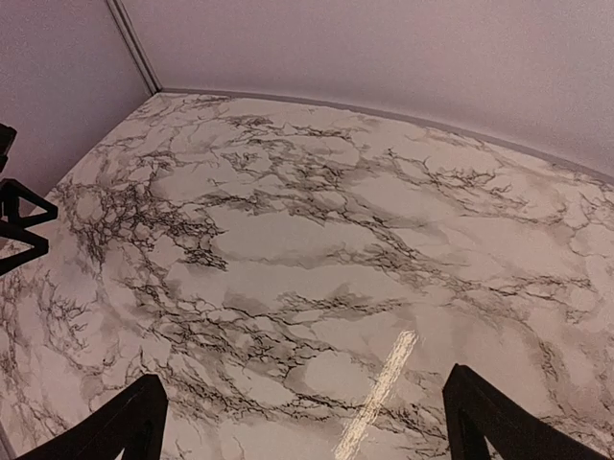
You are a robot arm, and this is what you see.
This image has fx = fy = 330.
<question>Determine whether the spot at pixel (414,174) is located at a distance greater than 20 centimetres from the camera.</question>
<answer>Yes</answer>
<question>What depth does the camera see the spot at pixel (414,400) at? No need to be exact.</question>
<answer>24 centimetres</answer>
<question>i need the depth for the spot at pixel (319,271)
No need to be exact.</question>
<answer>34 centimetres</answer>
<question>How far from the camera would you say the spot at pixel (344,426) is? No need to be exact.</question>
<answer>24 centimetres</answer>
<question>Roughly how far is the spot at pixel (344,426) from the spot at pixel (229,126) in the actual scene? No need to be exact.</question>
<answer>49 centimetres</answer>
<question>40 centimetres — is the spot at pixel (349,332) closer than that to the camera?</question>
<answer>Yes</answer>
